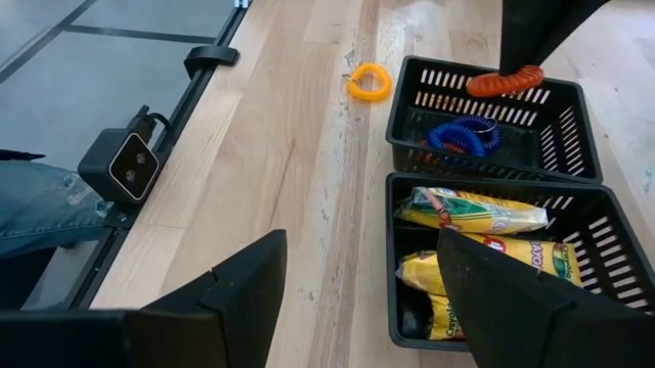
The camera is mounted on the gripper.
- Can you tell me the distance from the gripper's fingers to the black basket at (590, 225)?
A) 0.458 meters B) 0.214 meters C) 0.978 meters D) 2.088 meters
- B
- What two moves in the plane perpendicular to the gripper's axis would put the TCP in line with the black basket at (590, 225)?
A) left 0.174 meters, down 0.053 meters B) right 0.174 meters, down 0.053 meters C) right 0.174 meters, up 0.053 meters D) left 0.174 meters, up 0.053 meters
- B
